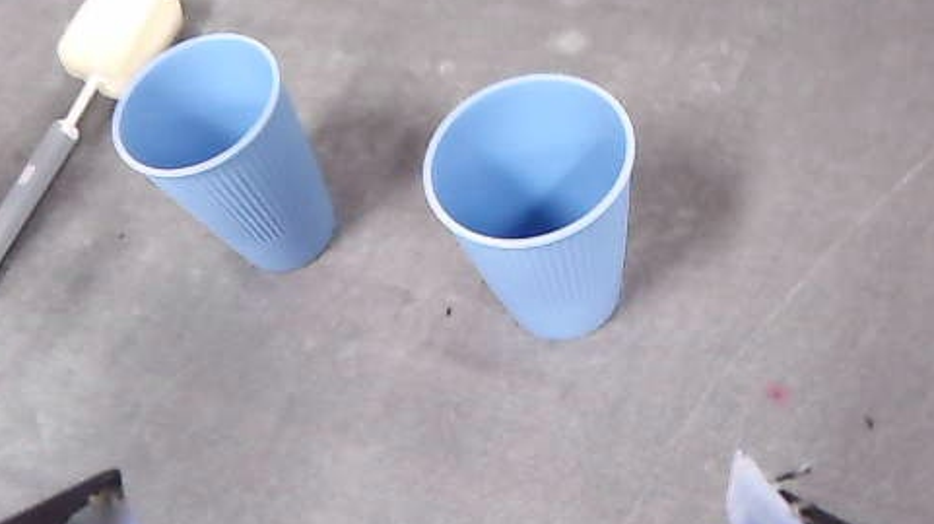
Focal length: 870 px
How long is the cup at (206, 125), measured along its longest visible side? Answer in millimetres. 118
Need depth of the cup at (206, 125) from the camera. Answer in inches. 17.8
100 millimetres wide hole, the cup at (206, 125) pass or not yes
